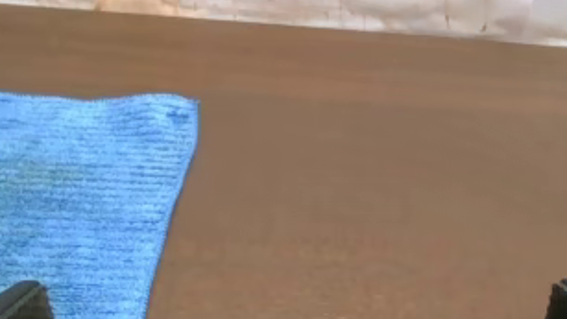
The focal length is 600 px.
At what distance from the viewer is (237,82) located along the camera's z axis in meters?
0.50

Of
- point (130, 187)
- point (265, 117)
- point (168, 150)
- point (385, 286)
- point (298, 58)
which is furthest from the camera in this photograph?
point (298, 58)

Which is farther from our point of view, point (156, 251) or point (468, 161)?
point (468, 161)

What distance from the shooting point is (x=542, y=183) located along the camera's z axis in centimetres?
42.1

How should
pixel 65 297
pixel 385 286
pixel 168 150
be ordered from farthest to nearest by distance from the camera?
pixel 168 150
pixel 385 286
pixel 65 297

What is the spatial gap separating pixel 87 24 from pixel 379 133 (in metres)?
0.30

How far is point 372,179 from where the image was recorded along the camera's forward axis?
40.9 cm

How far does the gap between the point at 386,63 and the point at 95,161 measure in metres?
0.28

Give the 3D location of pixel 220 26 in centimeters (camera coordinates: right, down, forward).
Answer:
(-6.2, -13.2, 58.6)

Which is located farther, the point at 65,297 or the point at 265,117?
the point at 265,117

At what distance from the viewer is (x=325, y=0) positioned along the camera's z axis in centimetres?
59.8

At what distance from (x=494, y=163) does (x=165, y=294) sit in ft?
0.83

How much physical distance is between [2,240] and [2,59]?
0.738 ft

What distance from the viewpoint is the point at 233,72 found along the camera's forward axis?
51.3 centimetres

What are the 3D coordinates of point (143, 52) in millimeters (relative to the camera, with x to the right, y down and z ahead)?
(-126, -96, 532)

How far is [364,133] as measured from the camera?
1.486 feet

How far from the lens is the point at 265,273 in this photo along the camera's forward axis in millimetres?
334

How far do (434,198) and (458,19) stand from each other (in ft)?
0.93

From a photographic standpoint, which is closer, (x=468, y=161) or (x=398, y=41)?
(x=468, y=161)

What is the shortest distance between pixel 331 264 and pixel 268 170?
8.9 centimetres

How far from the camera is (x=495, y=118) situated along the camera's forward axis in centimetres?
48.7

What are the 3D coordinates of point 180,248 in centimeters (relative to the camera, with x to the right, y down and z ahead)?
(-5.8, 4.9, 34.2)

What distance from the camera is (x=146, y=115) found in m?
0.43
